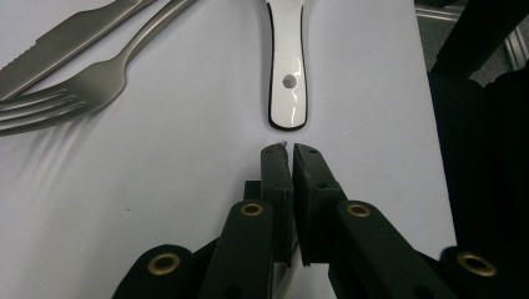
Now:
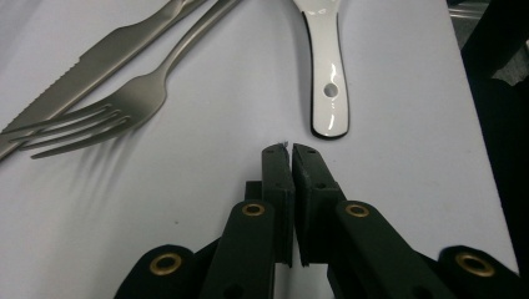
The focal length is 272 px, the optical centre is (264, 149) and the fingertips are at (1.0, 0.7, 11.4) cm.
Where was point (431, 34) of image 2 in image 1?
[395, 31]
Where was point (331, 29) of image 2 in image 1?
[294, 20]
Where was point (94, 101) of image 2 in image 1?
[49, 85]
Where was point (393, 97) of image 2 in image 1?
[354, 91]
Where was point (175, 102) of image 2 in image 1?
[134, 90]
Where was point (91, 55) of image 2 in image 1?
[49, 38]
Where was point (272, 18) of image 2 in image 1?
[239, 8]
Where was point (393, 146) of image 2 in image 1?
[350, 139]
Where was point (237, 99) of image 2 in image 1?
[198, 88]
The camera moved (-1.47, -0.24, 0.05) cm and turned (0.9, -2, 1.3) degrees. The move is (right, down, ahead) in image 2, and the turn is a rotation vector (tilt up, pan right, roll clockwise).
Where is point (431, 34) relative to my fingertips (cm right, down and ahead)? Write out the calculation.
Match in image 1: (395, 31)
Lens distortion: small
With the camera's turn undone = (395, 31) rotated by (-0.9, 2, -1.3) degrees = (403, 31)
Parallax in x = 403 − 431 = -28 px
Pixels from centre = 403 − 264 = 139 px
Depth = (focal length × move right − pixels from centre × move ahead) ÷ parallax = (272 × (-1.47) − 139 × 0.05) ÷ (-28) = (-399.84 − 6.95) ÷ (-28) = -406.79 ÷ (-28) = 14.5 cm
Right of the camera = (x − centre x) × depth ÷ focal length = (431 − 264) × 14.5 ÷ 272 = 8.9 cm
Down from the camera = (y − centre y) × depth ÷ focal length = (34 − 149) × 14.5 ÷ 272 = -6.1 cm
From the fingertips = (right, down, depth) − fingertips = (8.9, -6.1, 14.5) − (1.0, 0.7, 11.4) = (7.9, -6.8, 3.1) cm
Would closing now pinch that exact spot? no
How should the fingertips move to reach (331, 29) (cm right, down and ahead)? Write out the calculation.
Match in image 1: (294, 20)
Lens distortion: small
With the camera's turn undone = (294, 20) rotated by (-0.9, 2, -1.3) degrees = (301, 24)
Parallax in x = 301 − 331 = -30 px
Pixels from centre = 301 − 264 = 37 px
Depth = (focal length × move right − pixels from centre × move ahead) ÷ parallax = (272 × (-1.47) − 37 × 0.05) ÷ (-30) = (-399.84 − 1.85) ÷ (-30) = -401.69 ÷ (-30) = 13.4 cm
Right of the camera = (x − centre x) × depth ÷ focal length = (331 − 264) × 13.4 ÷ 272 = 3.3 cm
Down from the camera = (y − centre y) × depth ÷ focal length = (29 − 149) × 13.4 ÷ 272 = -5.9 cm
From the fingertips = (right, down, depth) − fingertips = (3.3, -5.9, 13.4) − (1.0, 0.7, 11.4) = (2.3, -6.6, 2.0) cm
Would closing now pinch that exact spot? no
